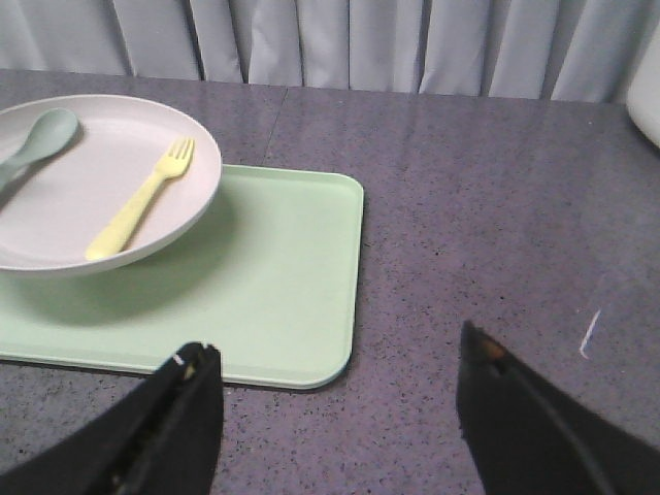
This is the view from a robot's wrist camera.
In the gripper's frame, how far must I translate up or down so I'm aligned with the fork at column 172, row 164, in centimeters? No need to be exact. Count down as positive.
4
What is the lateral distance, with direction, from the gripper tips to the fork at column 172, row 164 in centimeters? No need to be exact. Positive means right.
-15
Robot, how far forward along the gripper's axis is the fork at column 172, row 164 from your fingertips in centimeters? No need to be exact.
38
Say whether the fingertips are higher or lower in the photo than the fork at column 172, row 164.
lower
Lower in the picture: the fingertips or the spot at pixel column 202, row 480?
the spot at pixel column 202, row 480
